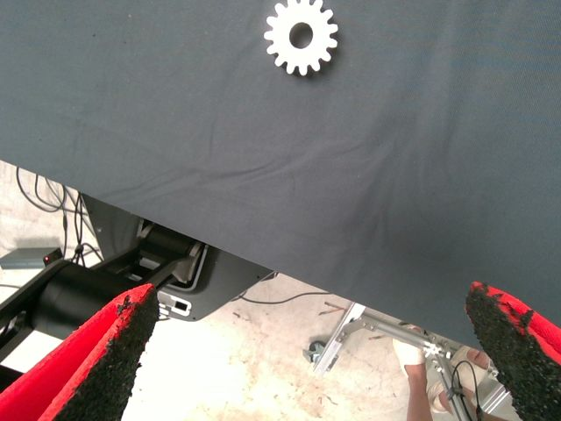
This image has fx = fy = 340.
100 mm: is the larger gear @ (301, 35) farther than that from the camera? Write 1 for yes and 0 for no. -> 1
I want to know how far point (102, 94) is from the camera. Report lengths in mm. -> 275 mm
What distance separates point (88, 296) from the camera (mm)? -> 521 mm
